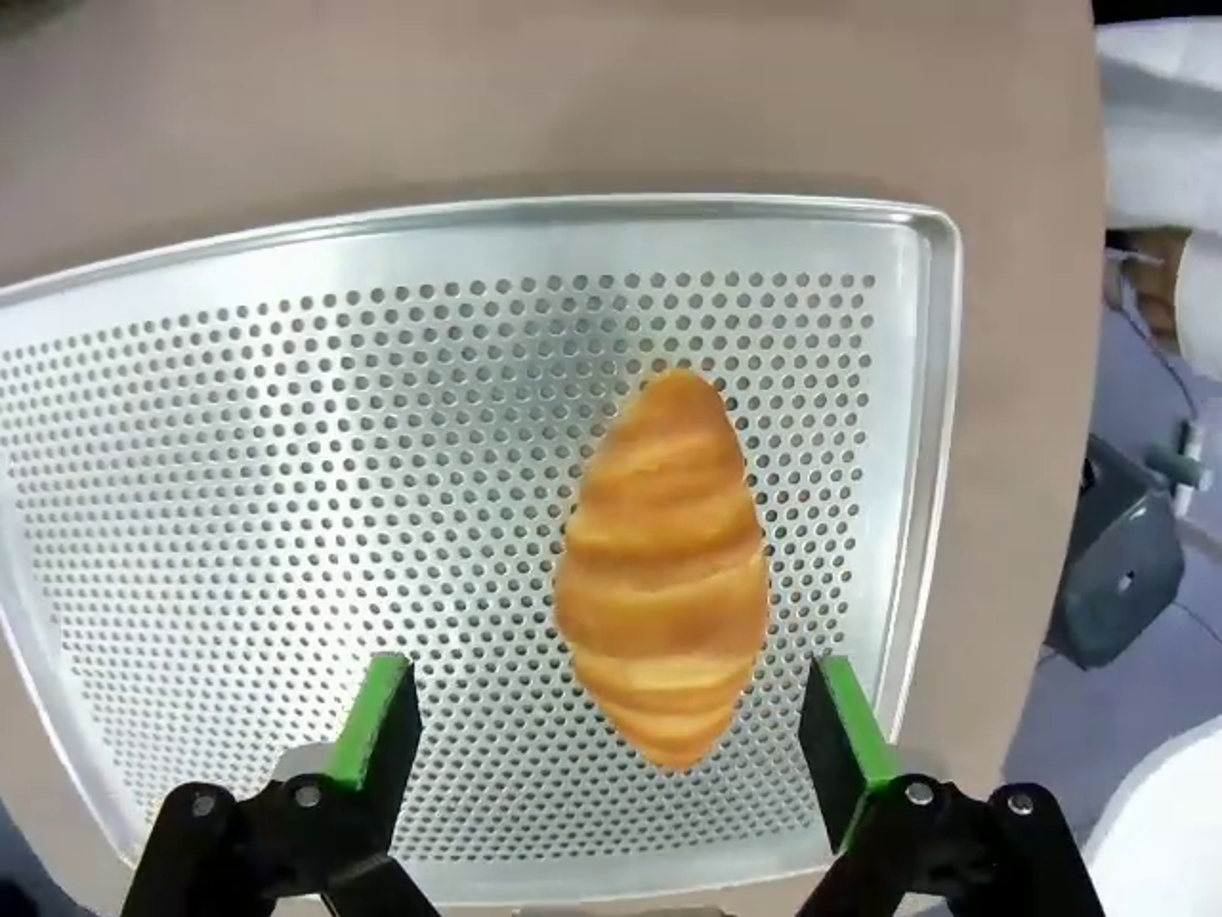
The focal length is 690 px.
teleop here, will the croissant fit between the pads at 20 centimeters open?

Yes.

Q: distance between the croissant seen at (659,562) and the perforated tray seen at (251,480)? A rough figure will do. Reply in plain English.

The distance separating the croissant and the perforated tray is roughly 15 centimeters.

